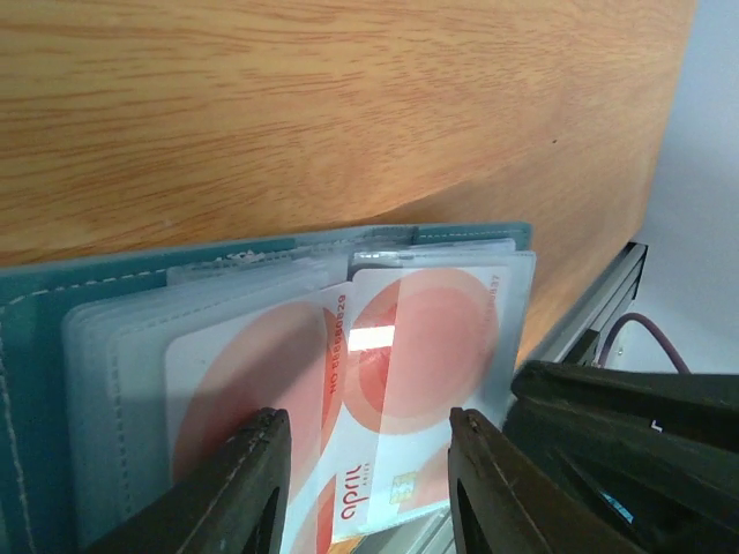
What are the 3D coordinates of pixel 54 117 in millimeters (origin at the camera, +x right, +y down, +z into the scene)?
(-44, -22, 64)

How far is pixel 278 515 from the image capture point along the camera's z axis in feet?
0.28

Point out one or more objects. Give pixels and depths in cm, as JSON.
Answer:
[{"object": "holder", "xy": [35, 345], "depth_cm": 6.7}]

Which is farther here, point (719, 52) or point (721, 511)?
point (719, 52)

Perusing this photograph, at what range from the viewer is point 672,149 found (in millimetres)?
471

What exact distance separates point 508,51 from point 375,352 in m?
0.12

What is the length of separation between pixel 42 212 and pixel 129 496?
0.162ft

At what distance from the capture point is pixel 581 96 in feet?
0.75

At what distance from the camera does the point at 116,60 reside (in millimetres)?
68

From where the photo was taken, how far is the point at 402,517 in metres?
0.15

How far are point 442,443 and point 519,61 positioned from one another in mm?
140

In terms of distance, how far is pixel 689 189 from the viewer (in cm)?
47.7

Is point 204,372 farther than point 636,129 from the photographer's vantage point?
No

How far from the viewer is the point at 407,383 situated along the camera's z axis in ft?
0.43

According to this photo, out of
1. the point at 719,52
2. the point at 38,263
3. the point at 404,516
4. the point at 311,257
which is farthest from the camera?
the point at 719,52

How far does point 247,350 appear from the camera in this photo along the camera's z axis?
0.09 metres

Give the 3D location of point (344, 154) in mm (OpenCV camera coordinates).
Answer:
(-5, -29, 110)

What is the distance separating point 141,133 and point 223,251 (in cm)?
2.6
